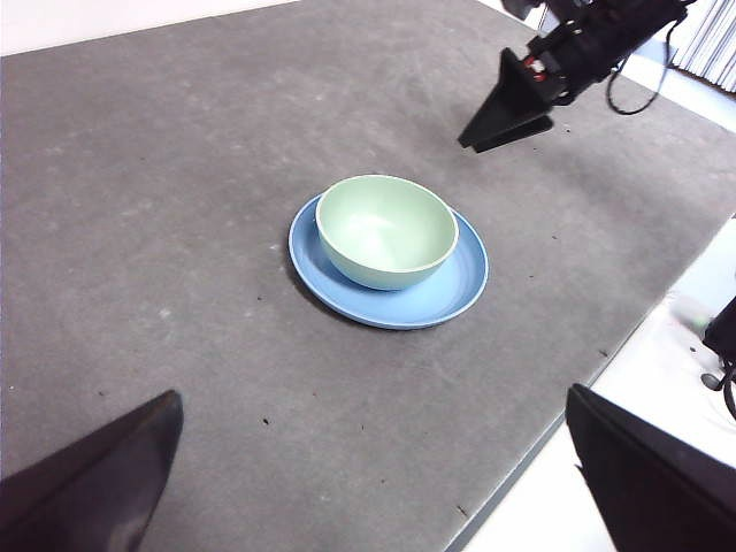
Input: find the forward offset of the plate at (450, 293) from the fingertips along the gripper's pointing direction
Roughly is fine.
Output: 368 mm
Input: How far left or right should I steer the arm to line up with the plate at (450, 293)? Roughly is fine.
Output: Right: 71 mm
Input: What's the approach-axis offset to the bowl at (385, 227) from the fingertips? Roughly is fine.
Output: 439 mm
